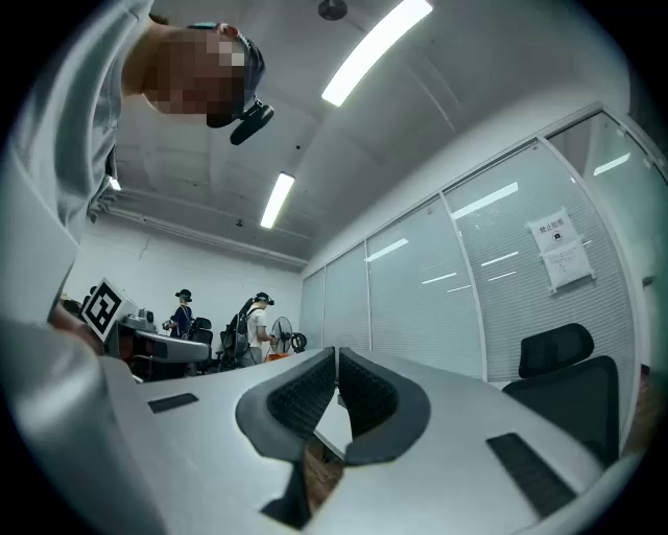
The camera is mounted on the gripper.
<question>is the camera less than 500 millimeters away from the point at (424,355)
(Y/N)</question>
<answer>N</answer>
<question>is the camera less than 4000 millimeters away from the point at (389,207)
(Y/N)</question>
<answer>Y</answer>
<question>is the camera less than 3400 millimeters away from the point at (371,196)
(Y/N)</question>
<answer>Y</answer>
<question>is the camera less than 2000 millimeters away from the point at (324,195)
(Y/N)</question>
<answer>N</answer>
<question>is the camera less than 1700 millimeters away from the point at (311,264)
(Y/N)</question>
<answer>N</answer>
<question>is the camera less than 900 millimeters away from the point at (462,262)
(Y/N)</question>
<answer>N</answer>
